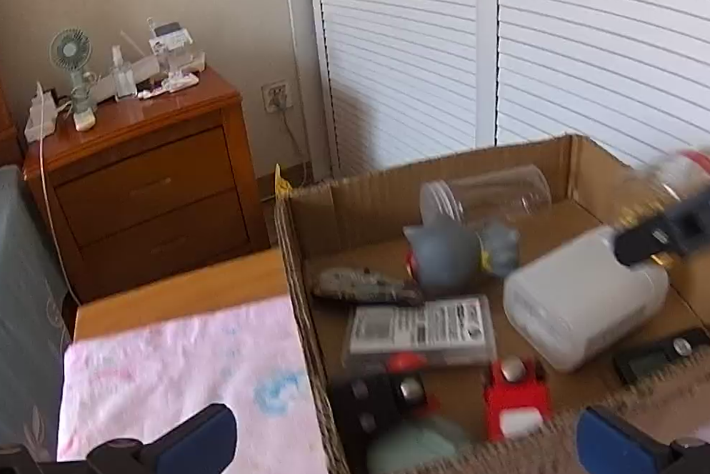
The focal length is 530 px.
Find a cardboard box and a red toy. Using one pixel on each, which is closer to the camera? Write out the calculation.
Cardboard box: at (351, 221), depth ≈ 39.6 cm
Red toy: at (518, 402), depth ≈ 22.8 cm
Comparison: 22.8 < 39.6
Closer to the camera: red toy
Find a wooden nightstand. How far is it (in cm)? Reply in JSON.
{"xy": [153, 195], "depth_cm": 99.7}
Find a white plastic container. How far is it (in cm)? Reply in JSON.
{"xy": [569, 302], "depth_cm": 28.3}
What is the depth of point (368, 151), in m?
1.36
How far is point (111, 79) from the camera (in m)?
1.03
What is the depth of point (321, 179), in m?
1.64
